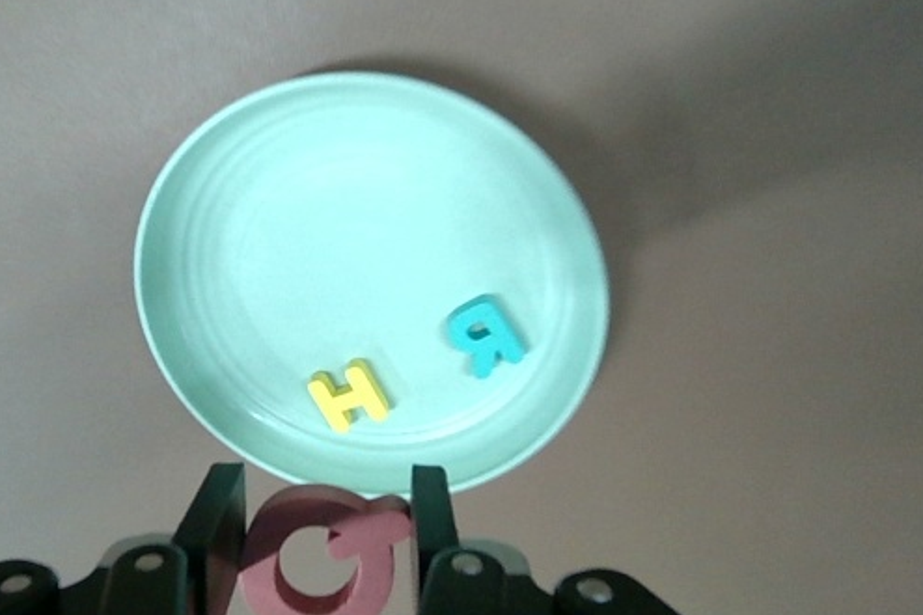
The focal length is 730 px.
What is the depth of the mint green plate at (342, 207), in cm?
30.8
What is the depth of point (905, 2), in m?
0.254
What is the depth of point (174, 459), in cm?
38.8
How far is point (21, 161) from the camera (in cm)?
33.1
